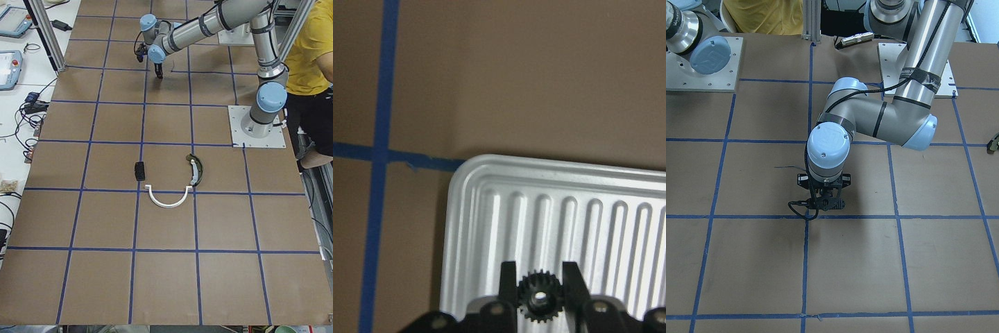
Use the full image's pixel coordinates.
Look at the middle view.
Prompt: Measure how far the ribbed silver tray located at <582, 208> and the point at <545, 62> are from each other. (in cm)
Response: 11.0cm

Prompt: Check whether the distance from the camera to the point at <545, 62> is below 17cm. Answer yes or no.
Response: no

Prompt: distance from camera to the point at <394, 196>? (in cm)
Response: 23.2cm

